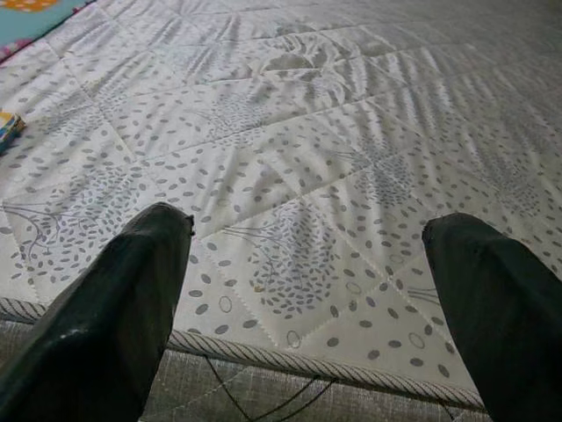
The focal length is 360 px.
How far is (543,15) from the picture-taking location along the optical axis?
3.329 ft

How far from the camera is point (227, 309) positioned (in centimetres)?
23.4

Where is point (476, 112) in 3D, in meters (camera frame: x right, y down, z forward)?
(0.275, -0.135, 0.501)

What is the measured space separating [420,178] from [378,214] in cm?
8.4

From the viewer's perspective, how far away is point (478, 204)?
14.07 inches

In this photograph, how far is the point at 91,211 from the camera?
268 millimetres

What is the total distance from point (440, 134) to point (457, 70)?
0.235m

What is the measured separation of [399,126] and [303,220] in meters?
0.212

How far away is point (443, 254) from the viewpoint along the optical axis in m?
0.091

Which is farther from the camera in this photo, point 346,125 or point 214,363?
point 346,125

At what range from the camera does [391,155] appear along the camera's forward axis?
38.8cm

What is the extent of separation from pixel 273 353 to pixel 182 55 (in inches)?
15.23

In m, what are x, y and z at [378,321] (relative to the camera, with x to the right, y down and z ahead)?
(0.068, 0.077, 0.247)

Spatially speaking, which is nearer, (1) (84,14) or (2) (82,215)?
(2) (82,215)

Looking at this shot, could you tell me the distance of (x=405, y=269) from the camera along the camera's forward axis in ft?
0.926

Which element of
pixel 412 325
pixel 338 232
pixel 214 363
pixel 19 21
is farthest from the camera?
pixel 19 21

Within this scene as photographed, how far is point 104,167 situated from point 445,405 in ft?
0.997

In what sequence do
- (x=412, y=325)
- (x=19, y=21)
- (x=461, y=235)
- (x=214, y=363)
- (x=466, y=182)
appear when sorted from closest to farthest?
1. (x=461, y=235)
2. (x=214, y=363)
3. (x=412, y=325)
4. (x=466, y=182)
5. (x=19, y=21)

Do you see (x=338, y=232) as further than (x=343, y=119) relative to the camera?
No

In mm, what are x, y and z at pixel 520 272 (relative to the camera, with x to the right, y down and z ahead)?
(45, 12, 67)

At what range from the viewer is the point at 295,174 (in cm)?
33.6

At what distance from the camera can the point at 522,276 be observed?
6.7cm

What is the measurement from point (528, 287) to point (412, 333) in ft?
0.658
